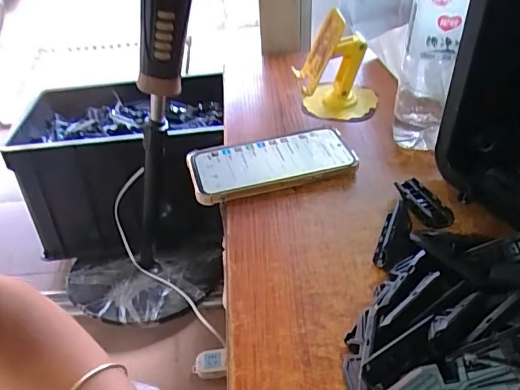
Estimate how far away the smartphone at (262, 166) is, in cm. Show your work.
Edges: (192, 186), (351, 150)
Actual span across the view ≈ 17.1 cm
Span in the image = √((351 - 192)² + (186 - 150)²) = 163 px
Focal length ≈ 470 px
Distance = focal length · actual span / span in the image = 470 · 17.1 / 163 = 49.3 cm
